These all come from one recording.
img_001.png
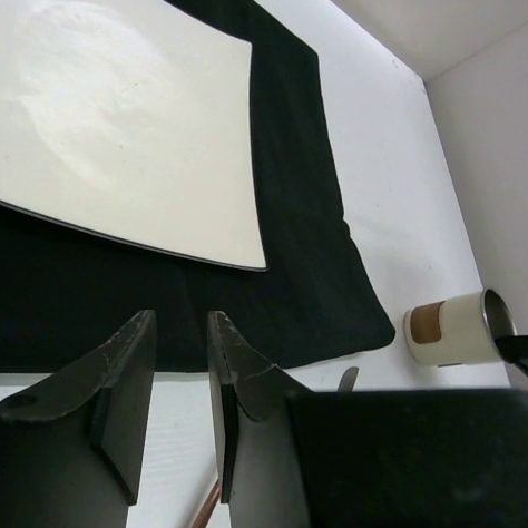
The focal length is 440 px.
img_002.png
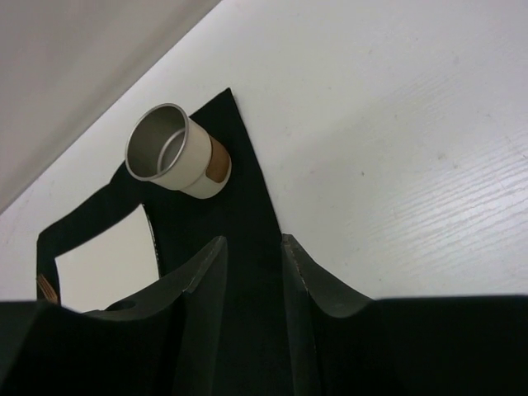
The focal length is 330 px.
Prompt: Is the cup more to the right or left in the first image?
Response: Right

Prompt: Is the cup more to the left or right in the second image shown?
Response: Left

